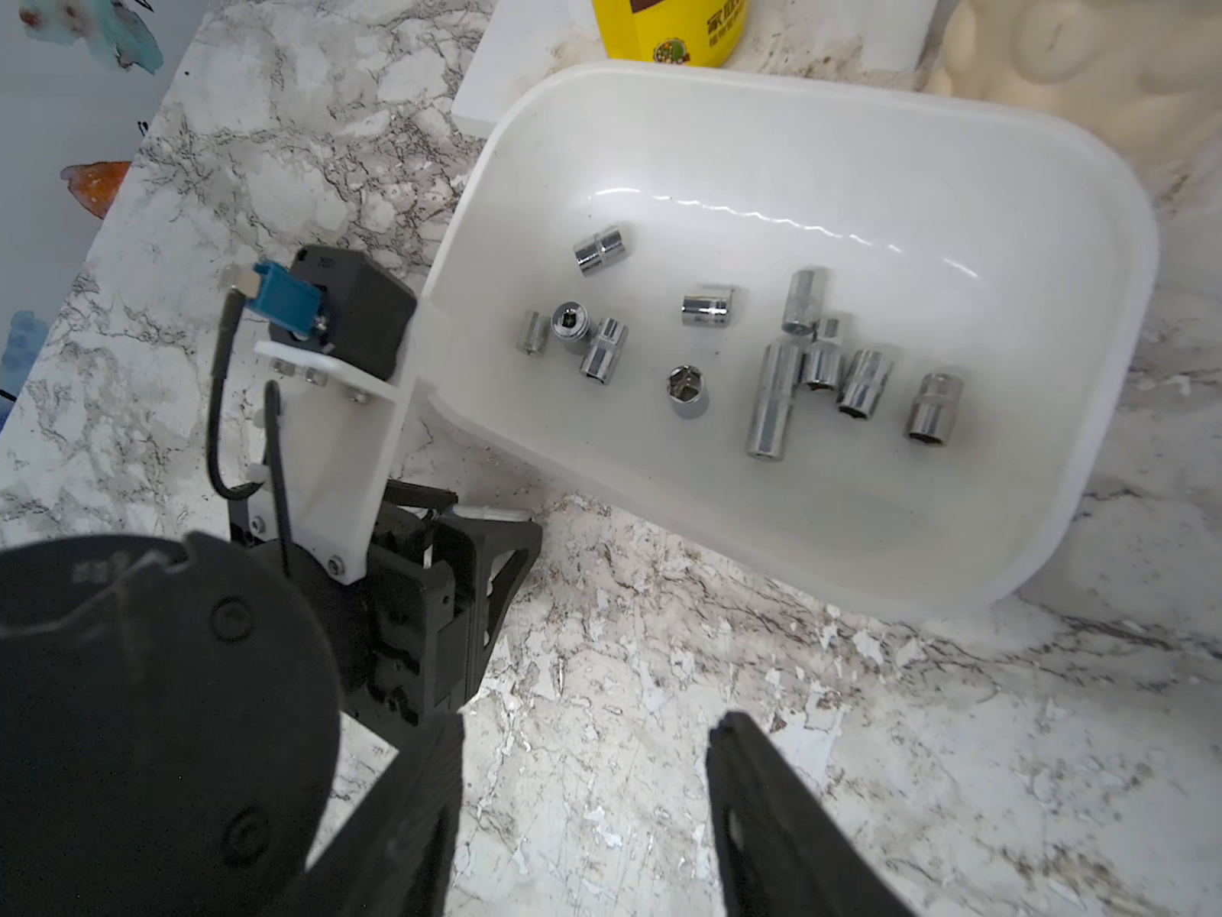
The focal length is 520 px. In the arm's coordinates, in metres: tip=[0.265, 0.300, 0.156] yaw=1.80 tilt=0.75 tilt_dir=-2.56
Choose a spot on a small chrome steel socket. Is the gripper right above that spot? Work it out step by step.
Small chrome steel socket: at (932, 412)
Spot straight below the gripper: (675, 652)
Error right in the image ≈ 0.107 m
Error up in the image ≈ 0.091 m
Image right, in the arm's axes = (cos(yaw), sin(yaw)) = (cos(1.80), sin(1.80)) = (-0.227, 0.974)
Image up, in the arm's axes = (-sin(yaw), cos(yaw)) = (-0.974, -0.227)
Move = error right * image right + error up * image up = 0.107 * (-0.227, 0.974) + 0.091 * (-0.974, -0.227) = (-0.113, 0.084) m
New position = tip + move = (0.265, 0.300) + (-0.113, 0.084) = (0.152, 0.384) m
Distance to move = sqrt((-0.113)^2 + 0.084^2) = 0.141 m
Lined up (within 0.02 m)? 0.141 >= 0.02, so no
